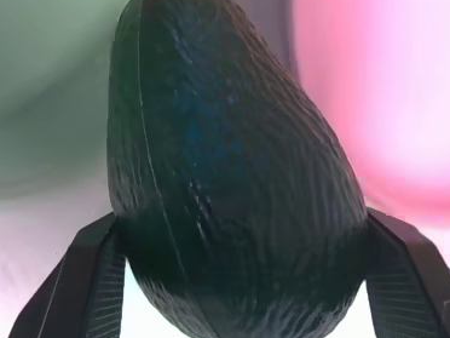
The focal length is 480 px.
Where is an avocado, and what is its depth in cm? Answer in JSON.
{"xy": [237, 199], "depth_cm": 9.9}
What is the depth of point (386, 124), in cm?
21.3
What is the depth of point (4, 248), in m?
0.175
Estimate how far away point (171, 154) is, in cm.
10.1
